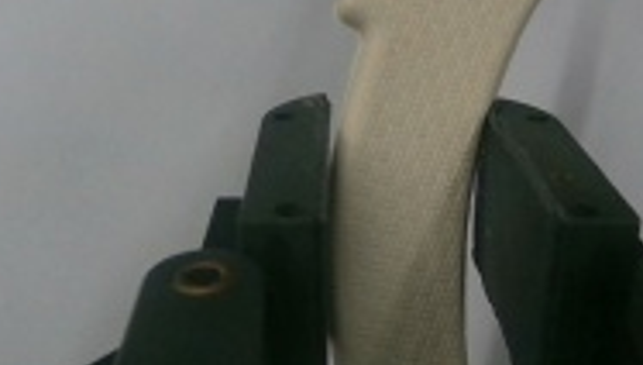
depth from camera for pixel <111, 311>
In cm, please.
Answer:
Roughly 17.3 centimeters.
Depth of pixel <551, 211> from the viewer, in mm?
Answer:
Maybe 76 millimeters.
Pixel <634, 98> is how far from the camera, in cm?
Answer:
18.0 centimeters or so.
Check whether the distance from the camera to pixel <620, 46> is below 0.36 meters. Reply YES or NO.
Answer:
YES
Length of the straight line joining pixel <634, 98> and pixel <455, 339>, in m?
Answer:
About 0.114 meters apart.
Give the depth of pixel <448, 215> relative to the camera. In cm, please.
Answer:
Around 9.3 centimeters.
